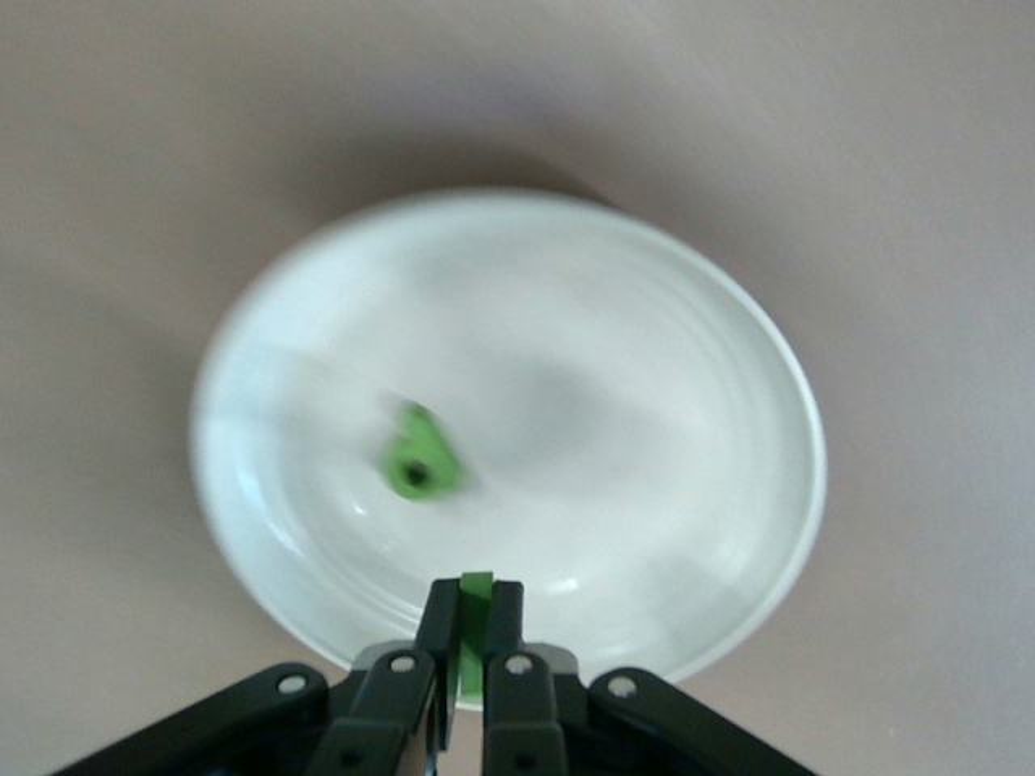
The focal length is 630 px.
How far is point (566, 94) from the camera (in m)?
0.171
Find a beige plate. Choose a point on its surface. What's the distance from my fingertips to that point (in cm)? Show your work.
Where the fingertips would meet: at (480, 618), depth ~ 16.4 cm
Beige plate: at (681, 532), depth ~ 22.8 cm
Ahead = object depth - fingertip depth = 22.8 - 16.4 = 6.4 cm
Right of the fingertips ~ 6.9 cm
Down from the fingertips ~ -0.8 cm
Distance = sqrt(ahead**2 + right**2 + down**2) = sqrt(6.4**2 + 6.9**2 + (-0.8)**2) = 9.4 cm
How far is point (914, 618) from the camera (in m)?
0.246
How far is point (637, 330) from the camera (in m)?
0.195
